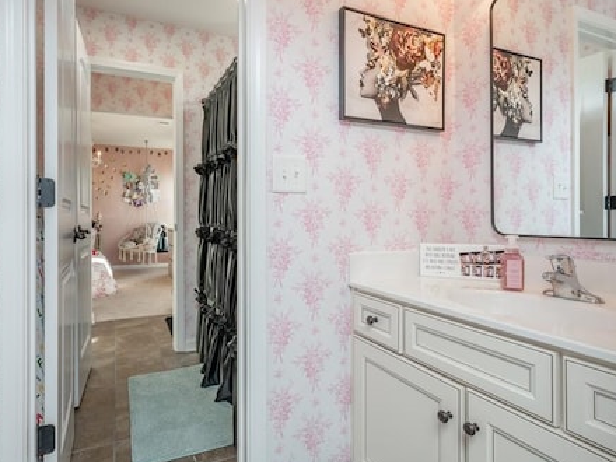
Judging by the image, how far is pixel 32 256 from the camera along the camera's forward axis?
3.18 ft

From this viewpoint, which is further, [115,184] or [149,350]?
[115,184]

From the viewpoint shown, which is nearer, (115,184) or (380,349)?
(380,349)

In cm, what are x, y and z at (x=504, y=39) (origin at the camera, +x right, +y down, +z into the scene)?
(75, -74, 148)

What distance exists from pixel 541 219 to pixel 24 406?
1.75 metres

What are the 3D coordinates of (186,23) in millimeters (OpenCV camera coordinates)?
(-969, -1648, 2844)

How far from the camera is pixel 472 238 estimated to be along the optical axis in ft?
5.29

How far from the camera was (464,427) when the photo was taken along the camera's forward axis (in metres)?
1.00

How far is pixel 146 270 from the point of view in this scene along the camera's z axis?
6654 mm

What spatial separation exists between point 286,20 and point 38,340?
4.38ft

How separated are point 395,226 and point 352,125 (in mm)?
441

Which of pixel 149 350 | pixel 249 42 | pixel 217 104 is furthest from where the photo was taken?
pixel 149 350

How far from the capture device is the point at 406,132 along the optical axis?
1546 mm

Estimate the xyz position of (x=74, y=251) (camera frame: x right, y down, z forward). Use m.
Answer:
(-1.07, 0.09, 1.61)

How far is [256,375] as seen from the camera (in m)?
1.24

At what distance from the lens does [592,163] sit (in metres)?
1.25

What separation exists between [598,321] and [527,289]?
358 millimetres

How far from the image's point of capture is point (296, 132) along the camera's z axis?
1.30 meters

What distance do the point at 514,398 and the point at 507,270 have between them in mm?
539

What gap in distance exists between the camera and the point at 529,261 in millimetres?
1398

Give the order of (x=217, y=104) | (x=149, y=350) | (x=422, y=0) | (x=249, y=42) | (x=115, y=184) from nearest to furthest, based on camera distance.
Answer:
(x=249, y=42), (x=422, y=0), (x=217, y=104), (x=149, y=350), (x=115, y=184)

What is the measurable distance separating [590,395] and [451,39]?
1.48 m
